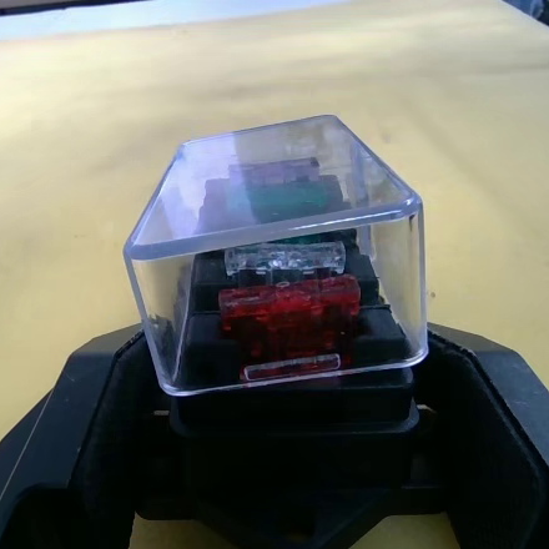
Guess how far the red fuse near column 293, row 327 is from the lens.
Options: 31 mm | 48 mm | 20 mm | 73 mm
73 mm
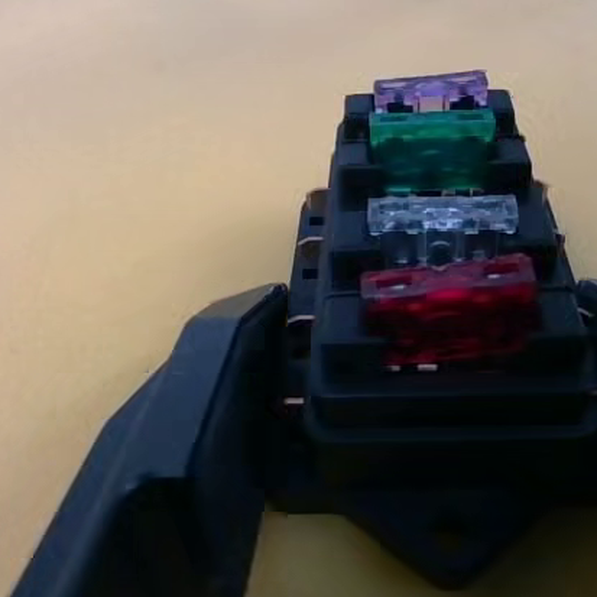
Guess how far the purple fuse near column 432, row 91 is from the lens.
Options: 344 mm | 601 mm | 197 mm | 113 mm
113 mm
